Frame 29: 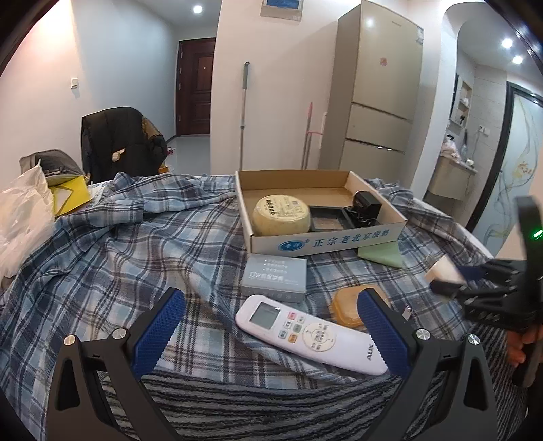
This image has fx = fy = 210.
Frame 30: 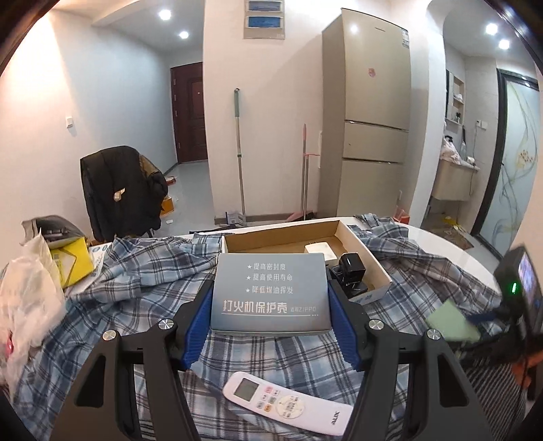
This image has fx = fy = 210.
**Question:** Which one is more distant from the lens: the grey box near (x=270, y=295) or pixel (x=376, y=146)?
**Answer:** Pixel (x=376, y=146)

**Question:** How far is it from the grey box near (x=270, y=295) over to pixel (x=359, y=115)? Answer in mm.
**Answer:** 1331 millimeters

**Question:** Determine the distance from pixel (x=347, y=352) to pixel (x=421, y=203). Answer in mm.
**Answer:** 1990 millimeters

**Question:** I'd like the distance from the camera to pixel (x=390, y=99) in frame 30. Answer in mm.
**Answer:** 993 millimeters

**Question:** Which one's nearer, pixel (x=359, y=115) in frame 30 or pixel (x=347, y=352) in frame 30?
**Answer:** Pixel (x=347, y=352) in frame 30

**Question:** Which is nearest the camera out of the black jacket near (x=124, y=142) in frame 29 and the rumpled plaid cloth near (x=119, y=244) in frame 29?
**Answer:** The rumpled plaid cloth

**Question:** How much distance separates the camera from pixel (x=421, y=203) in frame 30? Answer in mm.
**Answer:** 1526 millimeters

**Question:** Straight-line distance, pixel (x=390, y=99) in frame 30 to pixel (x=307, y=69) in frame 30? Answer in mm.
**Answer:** 702 millimeters

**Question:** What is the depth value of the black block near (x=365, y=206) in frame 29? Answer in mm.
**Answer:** 296 millimeters

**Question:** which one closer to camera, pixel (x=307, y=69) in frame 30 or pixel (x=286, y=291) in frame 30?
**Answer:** Pixel (x=286, y=291) in frame 30

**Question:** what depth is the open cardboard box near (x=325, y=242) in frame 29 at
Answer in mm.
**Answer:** 251 millimeters

